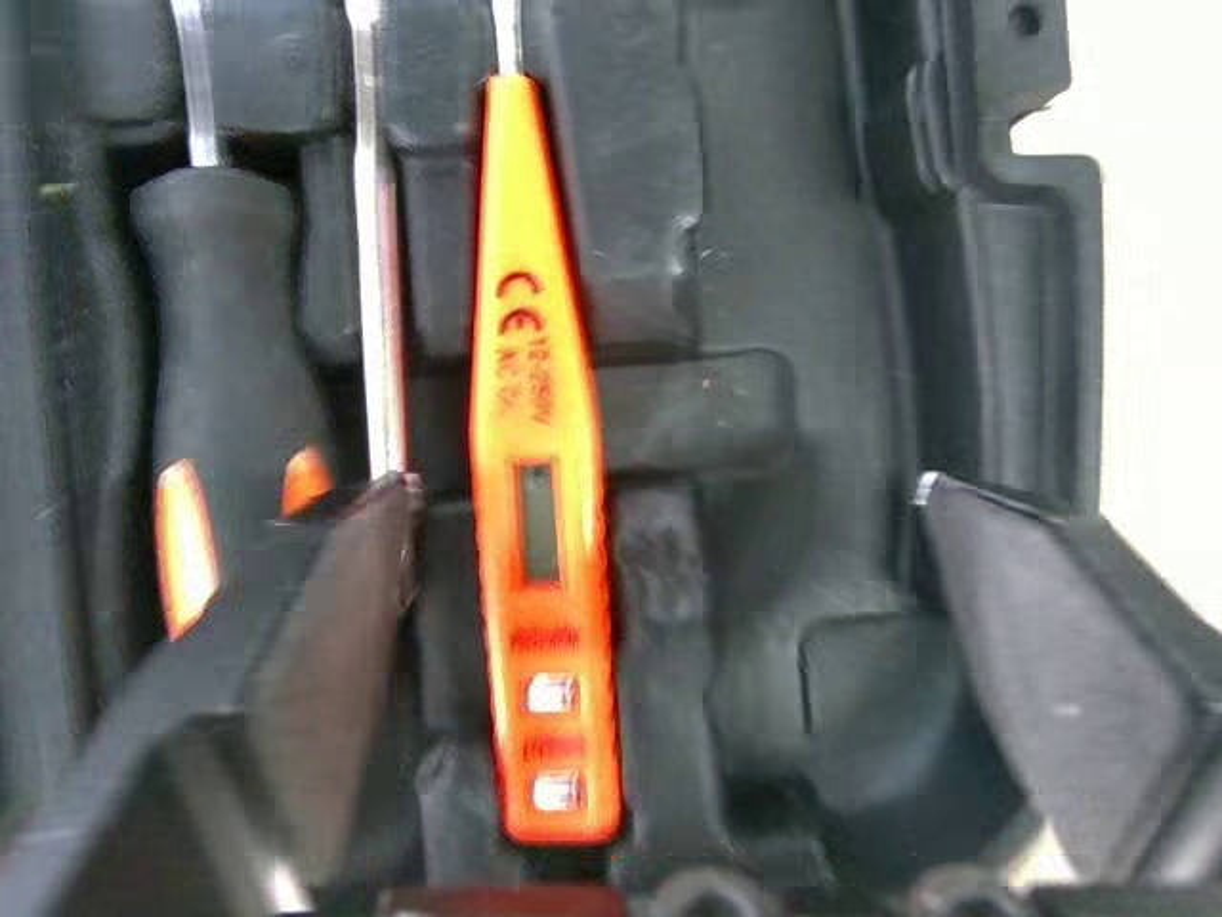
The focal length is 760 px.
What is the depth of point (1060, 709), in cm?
7.7
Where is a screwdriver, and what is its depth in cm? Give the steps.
Position in the image: (537, 428)
Edges: (471, 426), (598, 419)
Size in pixels = √((598 - 471)² + (426 - 419)²) = 127 px
True size ≈ 1.7 cm
Distance from the camera = focal length · true size / size in pixels = 760 · 1.7 / 127 = 10.2 cm
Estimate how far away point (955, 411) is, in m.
0.110
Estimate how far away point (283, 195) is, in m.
0.101
